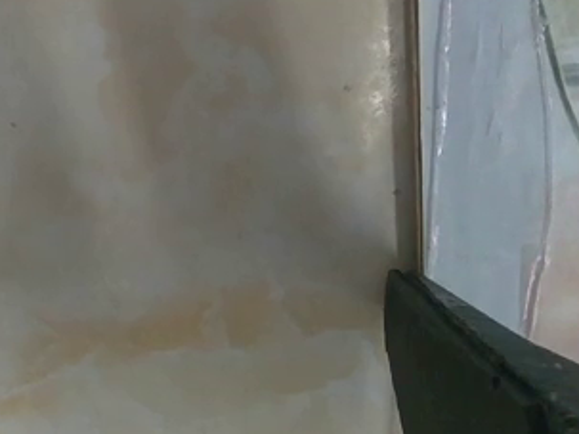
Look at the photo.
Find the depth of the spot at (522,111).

14.1 centimeters

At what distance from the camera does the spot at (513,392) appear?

9.9 centimeters

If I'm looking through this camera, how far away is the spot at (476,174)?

14.6 centimeters

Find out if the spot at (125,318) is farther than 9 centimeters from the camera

yep

